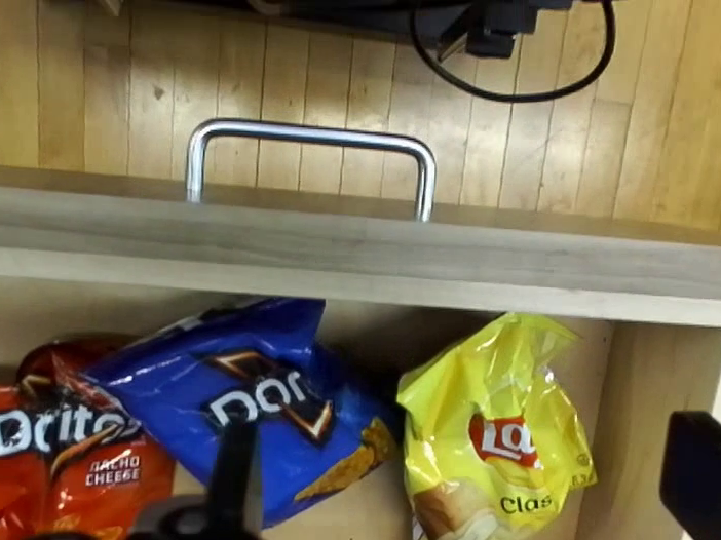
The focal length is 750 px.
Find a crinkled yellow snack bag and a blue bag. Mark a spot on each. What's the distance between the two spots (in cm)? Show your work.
Crinkled yellow snack bag: pixel (495, 450), depth ≈ 33.5 cm
Blue bag: pixel (235, 362), depth ≈ 31.0 cm
Gap in the image plane ≈ 11.9 cm
Depth gap = 33.5 - 31.0 = 2.5 cm
Total distance = sqrt(gap in the image plane^2 + depth gap^2) = sqrt(11.9^2 + 2.5^2) = 12.2 cm
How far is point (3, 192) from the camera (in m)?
0.247
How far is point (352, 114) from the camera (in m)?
0.982
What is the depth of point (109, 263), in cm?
27.1
